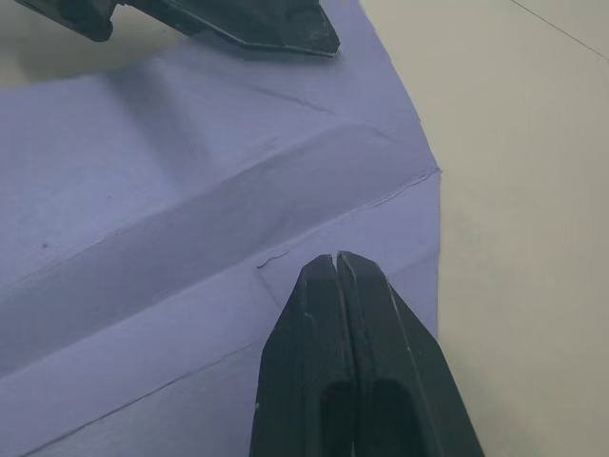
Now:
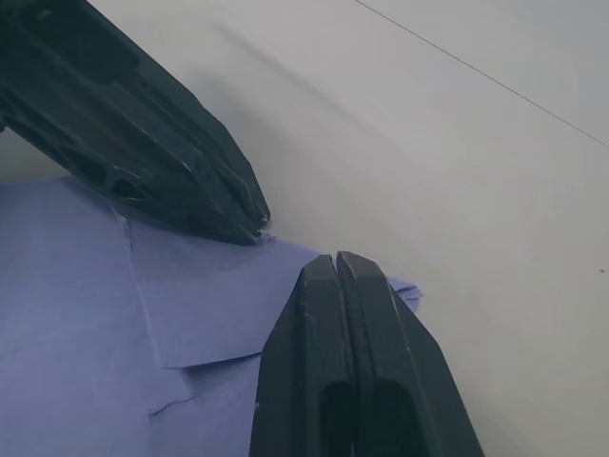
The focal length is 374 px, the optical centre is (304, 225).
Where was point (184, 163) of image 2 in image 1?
moved
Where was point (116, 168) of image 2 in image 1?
moved
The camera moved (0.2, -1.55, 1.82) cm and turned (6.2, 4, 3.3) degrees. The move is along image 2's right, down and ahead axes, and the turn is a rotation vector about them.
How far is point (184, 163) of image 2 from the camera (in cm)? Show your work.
Match in image 1: it moved, so can't triangulate
Estimated depth ≈ 8.7 cm
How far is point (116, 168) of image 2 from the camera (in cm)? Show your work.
Match in image 1: it moved, so can't triangulate
Estimated depth ≈ 8.8 cm
